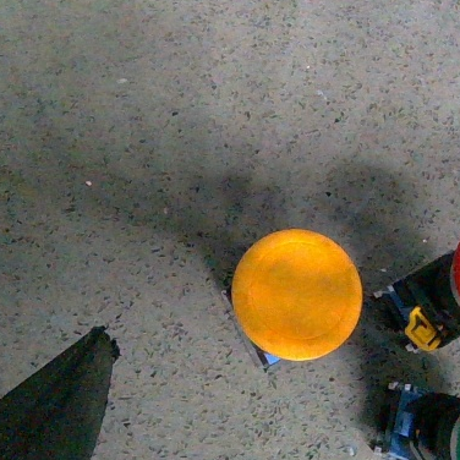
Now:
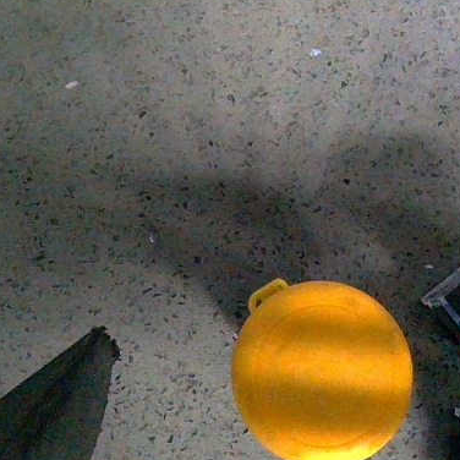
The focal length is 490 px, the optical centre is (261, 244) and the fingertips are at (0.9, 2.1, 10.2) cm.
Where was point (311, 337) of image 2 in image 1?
[294, 264]
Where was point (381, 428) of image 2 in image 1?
[331, 336]
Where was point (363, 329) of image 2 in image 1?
[331, 264]
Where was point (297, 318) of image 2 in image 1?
[286, 249]
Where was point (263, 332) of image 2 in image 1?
[261, 255]
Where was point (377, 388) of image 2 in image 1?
[336, 305]
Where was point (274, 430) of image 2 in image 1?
[260, 323]
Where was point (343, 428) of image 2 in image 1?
[308, 328]
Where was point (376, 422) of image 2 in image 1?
[332, 328]
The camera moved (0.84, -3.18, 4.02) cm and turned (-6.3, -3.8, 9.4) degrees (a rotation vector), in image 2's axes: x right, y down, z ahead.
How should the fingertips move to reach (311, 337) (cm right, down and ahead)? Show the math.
In image 1: (294, 264)
Lens distortion: small
Without the rotation = (294, 264) rotated by (6.3, 3.8, -9.4) degrees = (325, 202)
Shift in y = 202 - 337 = -135 px
Pixels from centre = 202 - 244 = -42 px
Depth = (focal length * move down - pixels from centre * move ahead) / shift = (490 * (-3.18) - (-42) * 4.02) / (-135) = (-1558.2 - (-168.84)) / (-135) = -1389.36 / (-135) = 10.3 cm
Right of the camera = (x - centre x) * depth / focal length = (311 - 261) * 10.3 / 490 = 1.1 cm
Down from the camera = (y - centre y) * depth / focal length = (337 - 244) * 10.3 / 490 = 2.0 cm
Offset = (right, down, depth) - fingertips = (1.1, 2.0, 10.3) - (0.9, 2.1, 10.2) = (0.2, -0.1, 0.1) cm
If I closed now, would that point be between the fingertips? yes
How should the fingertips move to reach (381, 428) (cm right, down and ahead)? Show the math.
In image 1: (331, 336)
Lens distortion: small
Without the rotation = (331, 336) rotated by (6.3, 3.8, -9.4) degrees = (373, 267)
Shift in y = 267 - 428 = -161 px
Pixels from centre = 267 - 244 = 23 px
Depth = (focal length * move down - pixels from centre * move ahead) / shift = (490 * (-3.18) - 23 * 4.02) / (-161) = (-1558.2 - 92.46) / (-161) = -1650.66 / (-161) = 10.3 cm
Right of the camera = (x - centre x) * depth / focal length = (381 - 261) * 10.3 / 490 = 2.5 cm
Down from the camera = (y - centre y) * depth / focal length = (428 - 244) * 10.3 / 490 = 3.9 cm
Offset = (right, down, depth) - fingertips = (2.5, 3.9, 10.3) - (0.9, 2.1, 10.2) = (1.6, 1.8, 0.1) cm
If I closed now, would that point be between the fingertips? maybe
